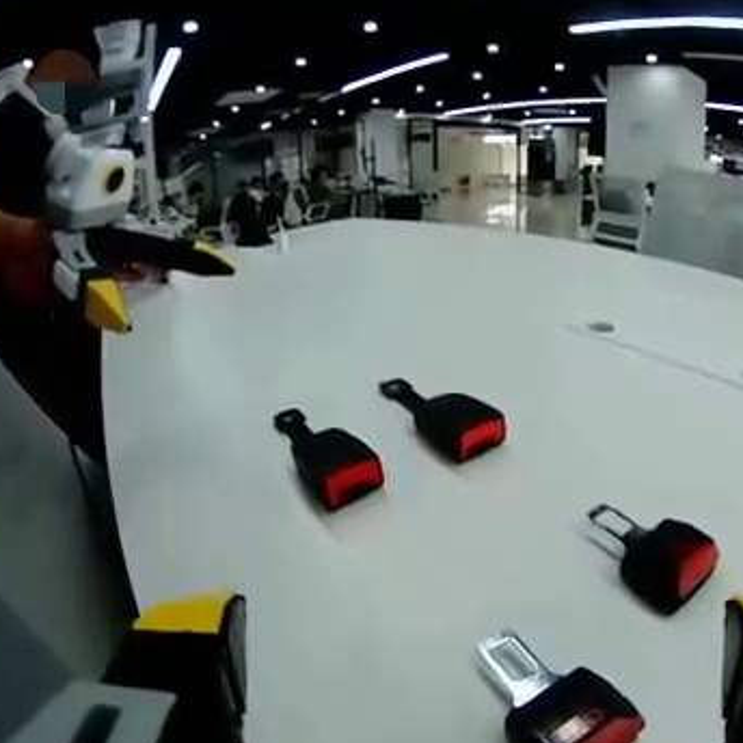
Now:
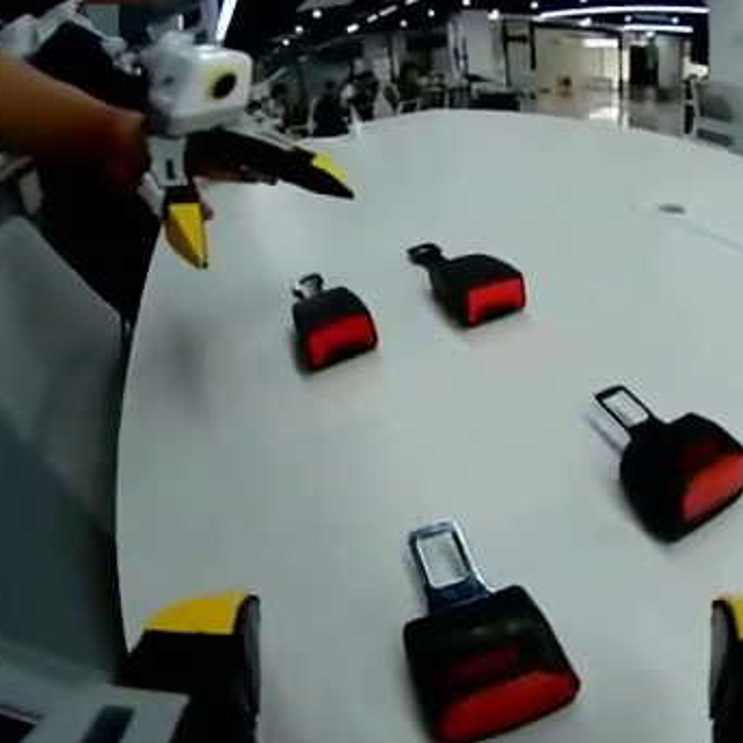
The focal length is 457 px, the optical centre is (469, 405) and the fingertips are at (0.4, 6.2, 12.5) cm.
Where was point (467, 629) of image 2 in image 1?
[555, 704]
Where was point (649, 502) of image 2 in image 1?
[650, 589]
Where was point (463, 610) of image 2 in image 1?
[548, 691]
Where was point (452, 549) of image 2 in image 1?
[518, 650]
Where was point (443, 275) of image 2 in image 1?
[424, 413]
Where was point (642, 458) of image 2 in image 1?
[638, 560]
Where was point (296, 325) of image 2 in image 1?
[301, 464]
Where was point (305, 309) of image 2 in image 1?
[308, 451]
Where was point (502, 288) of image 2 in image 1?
[487, 427]
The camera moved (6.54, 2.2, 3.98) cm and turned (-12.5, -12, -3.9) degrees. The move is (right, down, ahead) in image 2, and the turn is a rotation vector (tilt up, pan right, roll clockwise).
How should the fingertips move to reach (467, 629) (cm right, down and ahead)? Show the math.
Match in image 1: (555, 704)
Lens distortion: too large to triangulate
Depth: about 13.2 cm
Right of the camera: about 0.0 cm
Down from the camera: about 7.1 cm
Offset = (right, down, depth) - fingertips = (0.0, 7.1, 13.2) - (0.4, 6.2, 12.5) = (-0.4, 0.9, 0.7) cm
Would closing now pinch that exact spot? maybe
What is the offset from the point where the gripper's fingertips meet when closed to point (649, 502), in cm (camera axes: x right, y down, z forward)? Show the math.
Match in image 1: (650, 589)
Lens distortion: too large to triangulate
Depth: about 17.9 cm
Right of the camera: about 7.6 cm
Down from the camera: about 4.1 cm
Offset = (right, down, depth) - fingertips = (7.6, 4.1, 17.9) - (0.4, 6.2, 12.5) = (7.2, -2.1, 5.4) cm
Would closing now pinch that exact spot? no
